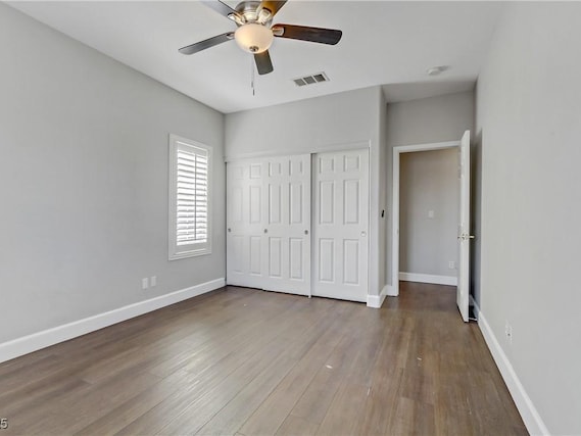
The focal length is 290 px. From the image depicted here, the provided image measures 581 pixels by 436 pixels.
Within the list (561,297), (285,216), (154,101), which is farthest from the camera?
(285,216)

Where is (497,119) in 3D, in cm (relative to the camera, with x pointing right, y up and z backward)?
(179, 85, -264)

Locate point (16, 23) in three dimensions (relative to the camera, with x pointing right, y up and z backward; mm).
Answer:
(-2319, 1643, -2376)

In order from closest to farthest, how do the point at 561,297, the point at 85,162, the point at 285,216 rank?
the point at 561,297, the point at 85,162, the point at 285,216

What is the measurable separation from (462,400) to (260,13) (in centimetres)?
298

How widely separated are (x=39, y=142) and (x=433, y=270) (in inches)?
231

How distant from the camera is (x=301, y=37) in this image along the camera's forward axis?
89.3 inches

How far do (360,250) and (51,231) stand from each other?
3.52 meters

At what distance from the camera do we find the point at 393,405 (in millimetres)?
1892

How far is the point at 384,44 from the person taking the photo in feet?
9.69

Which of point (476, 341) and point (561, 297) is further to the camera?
point (476, 341)

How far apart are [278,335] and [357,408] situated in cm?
124

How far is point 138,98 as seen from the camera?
3.45 meters

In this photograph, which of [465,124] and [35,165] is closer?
[35,165]

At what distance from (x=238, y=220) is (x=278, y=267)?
1049mm

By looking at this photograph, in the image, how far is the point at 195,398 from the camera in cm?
191

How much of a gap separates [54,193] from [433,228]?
18.2 feet

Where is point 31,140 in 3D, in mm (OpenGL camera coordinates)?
(-2279, 682, -2470)

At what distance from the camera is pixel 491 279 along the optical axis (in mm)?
2786

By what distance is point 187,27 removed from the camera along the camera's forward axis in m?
2.61

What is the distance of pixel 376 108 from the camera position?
12.9 ft

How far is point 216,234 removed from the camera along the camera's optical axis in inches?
189
